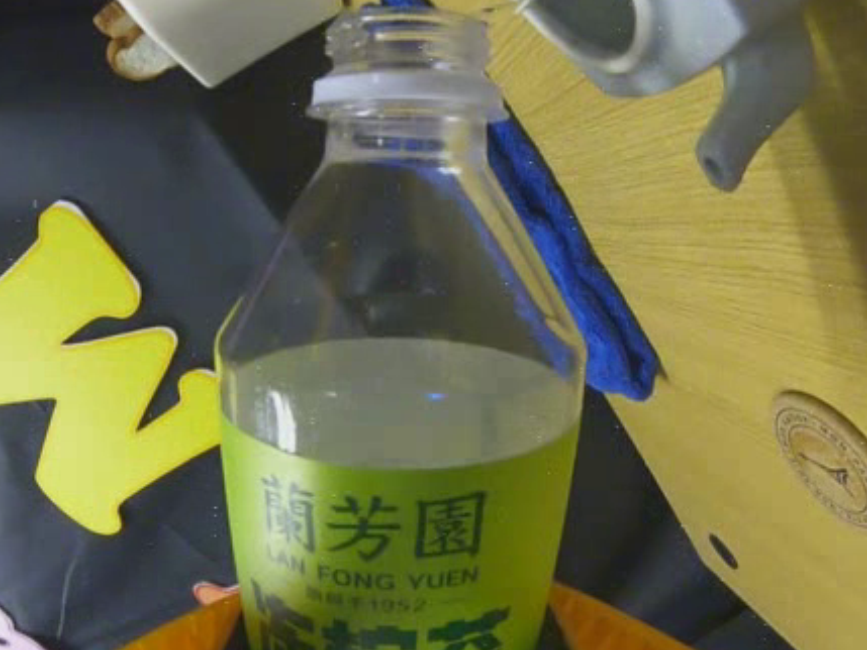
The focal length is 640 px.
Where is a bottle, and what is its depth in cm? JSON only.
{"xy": [397, 350], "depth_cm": 8.8}
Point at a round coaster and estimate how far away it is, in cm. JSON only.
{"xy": [829, 451], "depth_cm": 27.2}
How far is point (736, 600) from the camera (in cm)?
74.6
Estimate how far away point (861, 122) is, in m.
0.138
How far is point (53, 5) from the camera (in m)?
0.509
